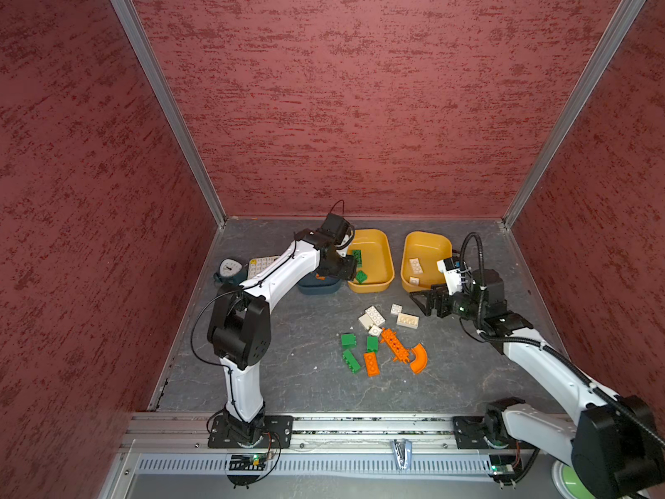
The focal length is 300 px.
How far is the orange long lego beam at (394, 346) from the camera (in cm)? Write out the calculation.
Edge pixels: (381, 328), (407, 363)
Physical span ≈ 12.2 cm
Apparent span = √((407 − 381)² + (363 − 328)²) = 44 px
Depth = focal length × physical span ÷ apparent span = 300 × 12.2 ÷ 44 = 83.2 cm
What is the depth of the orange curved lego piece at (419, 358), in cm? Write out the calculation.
Edge pixels: (418, 374), (420, 343)
Physical span ≈ 8.7 cm
Apparent span = √((420 − 418)² + (374 − 343)²) = 31 px
Depth = focal length × physical span ÷ apparent span = 300 × 8.7 ÷ 31 = 84.2 cm
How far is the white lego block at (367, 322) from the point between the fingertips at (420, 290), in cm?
21.1
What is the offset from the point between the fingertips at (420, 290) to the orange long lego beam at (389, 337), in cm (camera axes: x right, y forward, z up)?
-8.1, 6.1, -15.0
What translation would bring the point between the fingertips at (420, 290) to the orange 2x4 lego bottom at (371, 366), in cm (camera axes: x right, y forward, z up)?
-13.6, 1.8, -21.8
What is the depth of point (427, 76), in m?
0.854
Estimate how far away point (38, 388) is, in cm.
53.8
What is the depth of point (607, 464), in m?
0.397
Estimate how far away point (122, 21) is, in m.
0.737
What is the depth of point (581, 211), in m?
0.895
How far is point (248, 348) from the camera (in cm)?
49.5
